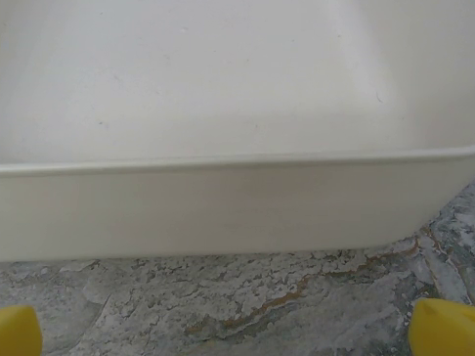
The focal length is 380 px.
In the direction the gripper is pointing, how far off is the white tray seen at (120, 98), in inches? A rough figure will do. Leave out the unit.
6
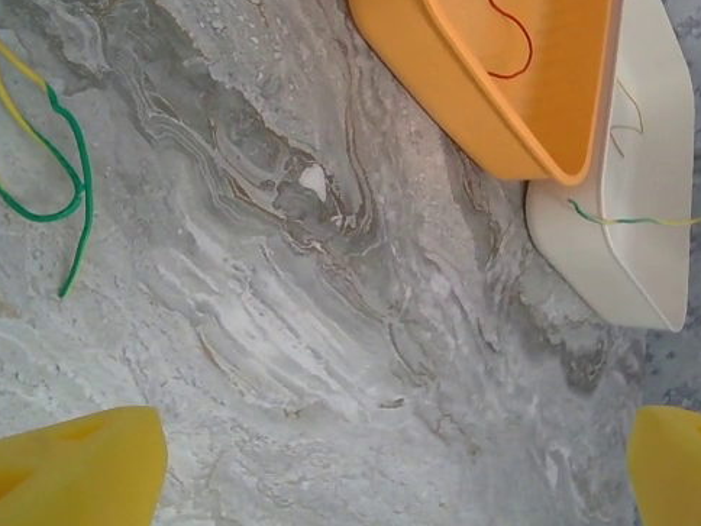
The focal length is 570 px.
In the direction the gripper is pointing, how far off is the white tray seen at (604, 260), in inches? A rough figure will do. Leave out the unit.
14
